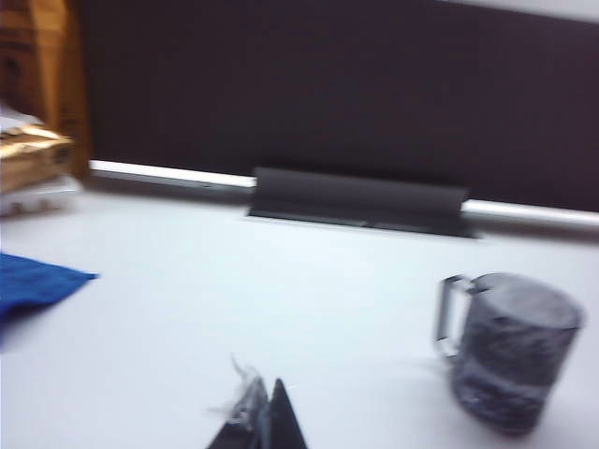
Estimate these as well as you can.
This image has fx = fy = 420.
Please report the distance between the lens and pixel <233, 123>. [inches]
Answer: 27.8 in, roughly.
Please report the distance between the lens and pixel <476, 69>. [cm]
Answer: Close to 66.7 cm.
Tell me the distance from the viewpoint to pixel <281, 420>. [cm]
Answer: Roughly 8.3 cm from the viewpoint.
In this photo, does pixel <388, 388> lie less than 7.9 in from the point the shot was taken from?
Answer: No
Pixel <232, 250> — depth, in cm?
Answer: 54.2 cm.
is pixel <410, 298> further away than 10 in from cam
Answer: Yes
